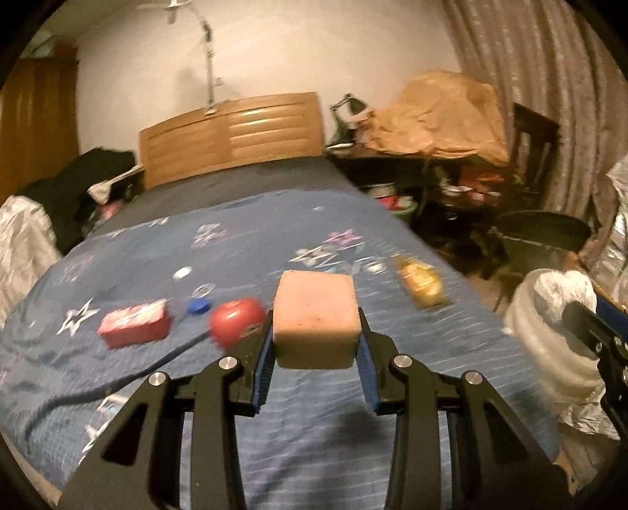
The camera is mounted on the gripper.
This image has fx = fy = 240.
Is the surface at (211,439) further away from the camera than the surface at (475,237)? No
If you measured straight from the surface at (211,439) to the surface at (177,164) with a ruler, what would you get? Roughly is fine. Tell me briefly. Best guess: 2.0 m.
What's the range from the camera to the surface at (372,223)? Roughly is fine. Tell me briefly. I'd estimate 0.6 m.
Find the depth of the surface at (325,146). Roughly is fine. Tell me briefly. Approximately 1.7 m.
